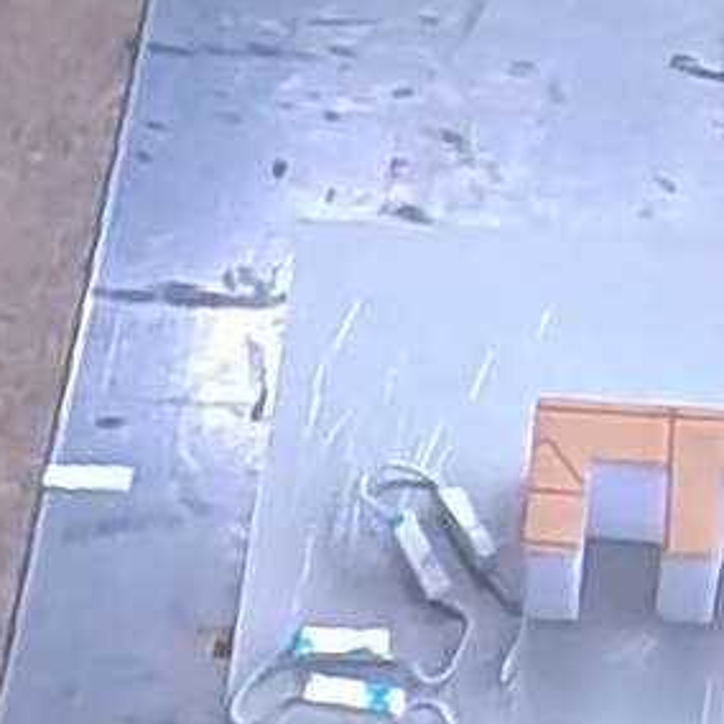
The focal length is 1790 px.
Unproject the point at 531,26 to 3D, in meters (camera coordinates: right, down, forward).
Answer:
(0.058, -0.113, 0.611)

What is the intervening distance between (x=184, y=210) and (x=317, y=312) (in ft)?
0.196

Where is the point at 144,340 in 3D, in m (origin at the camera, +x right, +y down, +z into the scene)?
(-0.066, -0.006, 0.556)

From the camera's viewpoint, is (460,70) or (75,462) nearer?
(75,462)

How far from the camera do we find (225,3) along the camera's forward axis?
0.625m

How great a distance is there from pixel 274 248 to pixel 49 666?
0.152 m

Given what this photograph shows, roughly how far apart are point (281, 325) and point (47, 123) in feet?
3.571

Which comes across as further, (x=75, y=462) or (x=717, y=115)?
(x=717, y=115)

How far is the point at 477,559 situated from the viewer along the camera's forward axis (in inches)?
19.51

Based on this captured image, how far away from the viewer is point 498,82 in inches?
23.63

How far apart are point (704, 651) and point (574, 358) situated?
102 millimetres

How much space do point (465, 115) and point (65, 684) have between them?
228 millimetres

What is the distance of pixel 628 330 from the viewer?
21.20 inches

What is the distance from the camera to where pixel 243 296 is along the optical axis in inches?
22.12

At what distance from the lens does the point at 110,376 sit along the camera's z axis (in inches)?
21.61

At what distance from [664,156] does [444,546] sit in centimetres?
16.2

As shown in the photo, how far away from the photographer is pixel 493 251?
1.845ft

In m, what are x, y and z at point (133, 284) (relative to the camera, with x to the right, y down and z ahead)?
(-0.070, -0.024, 0.566)

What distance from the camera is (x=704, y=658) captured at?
1.565 ft

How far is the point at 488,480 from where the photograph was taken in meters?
0.515
